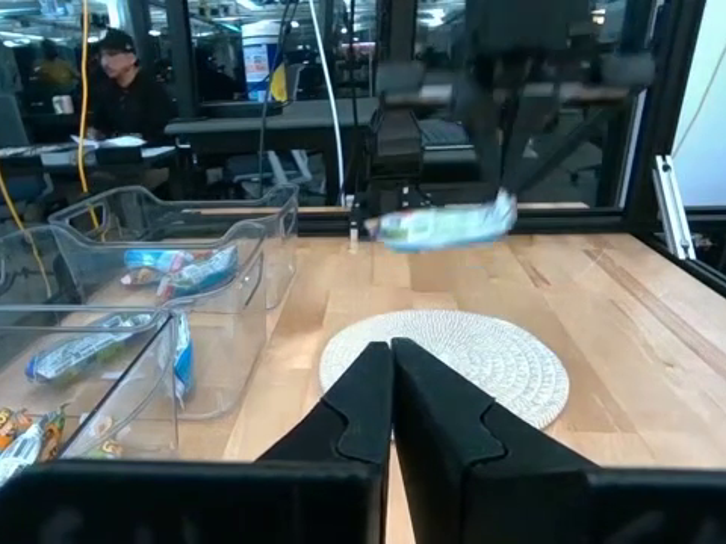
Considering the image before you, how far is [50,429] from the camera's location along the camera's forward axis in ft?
1.00

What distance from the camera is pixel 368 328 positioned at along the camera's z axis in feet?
1.60

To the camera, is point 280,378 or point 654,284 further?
point 654,284

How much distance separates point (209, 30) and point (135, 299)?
817mm

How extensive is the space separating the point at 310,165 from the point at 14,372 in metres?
0.79

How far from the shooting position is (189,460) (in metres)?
0.33

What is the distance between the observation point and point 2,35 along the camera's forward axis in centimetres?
302.4

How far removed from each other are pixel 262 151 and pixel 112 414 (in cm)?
88.5

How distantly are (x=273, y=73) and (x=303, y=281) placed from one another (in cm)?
94.1

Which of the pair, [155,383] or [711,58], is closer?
[155,383]

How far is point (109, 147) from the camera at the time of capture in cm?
196.6

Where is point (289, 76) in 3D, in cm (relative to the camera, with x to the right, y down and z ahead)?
(-20.4, -53.9, 133.6)

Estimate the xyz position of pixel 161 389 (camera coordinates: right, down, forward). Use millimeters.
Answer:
(-127, 73, 296)

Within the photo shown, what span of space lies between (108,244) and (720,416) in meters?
0.60

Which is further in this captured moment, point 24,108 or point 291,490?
point 24,108

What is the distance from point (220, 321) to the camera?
35.1 centimetres

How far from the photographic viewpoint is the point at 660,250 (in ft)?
2.25

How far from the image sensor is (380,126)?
401mm

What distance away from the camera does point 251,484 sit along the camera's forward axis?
34 mm

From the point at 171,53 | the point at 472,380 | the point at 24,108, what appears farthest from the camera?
the point at 24,108

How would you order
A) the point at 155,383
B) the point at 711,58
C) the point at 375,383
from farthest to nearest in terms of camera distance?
1. the point at 711,58
2. the point at 155,383
3. the point at 375,383

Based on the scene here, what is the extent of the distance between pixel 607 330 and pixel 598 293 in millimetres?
87

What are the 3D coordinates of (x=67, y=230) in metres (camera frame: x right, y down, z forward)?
(-0.320, -0.045, 0.504)
